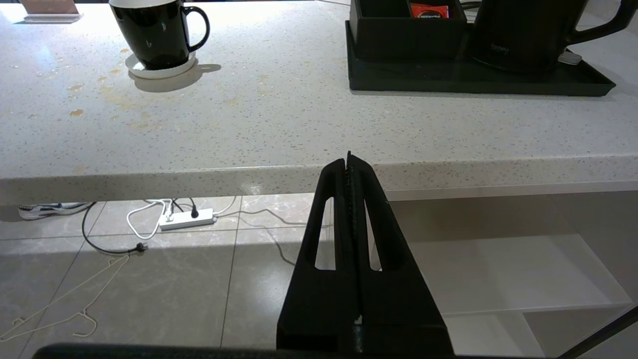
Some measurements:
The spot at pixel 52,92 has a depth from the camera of 17 in.
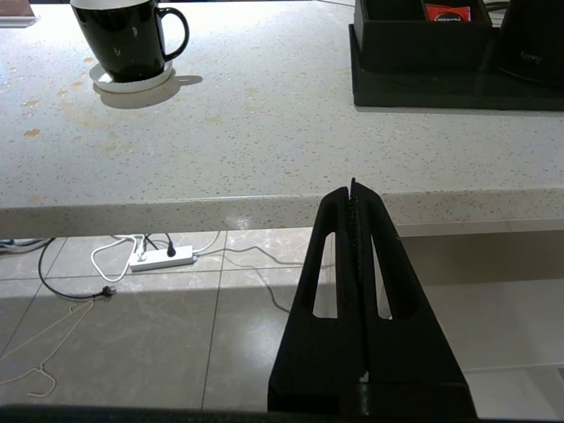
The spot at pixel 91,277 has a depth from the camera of 54 in.
